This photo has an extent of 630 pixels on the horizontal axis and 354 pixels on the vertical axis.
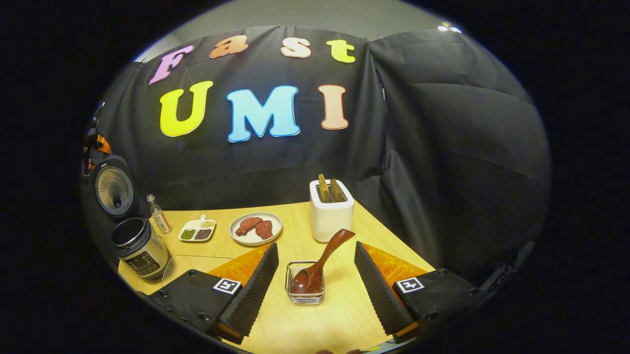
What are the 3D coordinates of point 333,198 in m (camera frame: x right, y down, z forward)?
(0.052, 0.062, 0.475)

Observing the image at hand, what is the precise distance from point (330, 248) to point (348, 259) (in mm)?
165

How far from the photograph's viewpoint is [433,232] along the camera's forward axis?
62.9 cm

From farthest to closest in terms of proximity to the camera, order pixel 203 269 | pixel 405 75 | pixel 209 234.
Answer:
1. pixel 405 75
2. pixel 209 234
3. pixel 203 269

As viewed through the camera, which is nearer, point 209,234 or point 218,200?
point 209,234

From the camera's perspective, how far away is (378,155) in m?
0.90

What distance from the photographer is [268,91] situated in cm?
63.1

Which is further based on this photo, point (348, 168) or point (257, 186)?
point (348, 168)

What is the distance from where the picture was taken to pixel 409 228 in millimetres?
726

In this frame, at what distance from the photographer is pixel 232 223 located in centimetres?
51.2

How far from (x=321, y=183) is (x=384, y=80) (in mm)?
934

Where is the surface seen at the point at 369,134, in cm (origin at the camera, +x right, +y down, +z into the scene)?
(31.6, -31.1, 86.7)

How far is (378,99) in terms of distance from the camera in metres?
0.82

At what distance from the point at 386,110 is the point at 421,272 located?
40.89 inches

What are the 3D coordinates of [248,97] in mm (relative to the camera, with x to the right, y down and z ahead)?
(-323, -451, 603)

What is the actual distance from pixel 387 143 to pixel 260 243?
3.007ft

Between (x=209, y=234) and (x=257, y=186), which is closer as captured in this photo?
(x=209, y=234)

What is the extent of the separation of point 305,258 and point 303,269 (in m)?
0.13

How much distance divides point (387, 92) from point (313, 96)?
0.50m

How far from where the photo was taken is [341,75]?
740 mm

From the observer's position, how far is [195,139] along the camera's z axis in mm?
567

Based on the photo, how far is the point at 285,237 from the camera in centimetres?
49.5

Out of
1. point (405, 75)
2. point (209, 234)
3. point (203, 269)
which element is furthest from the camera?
point (405, 75)
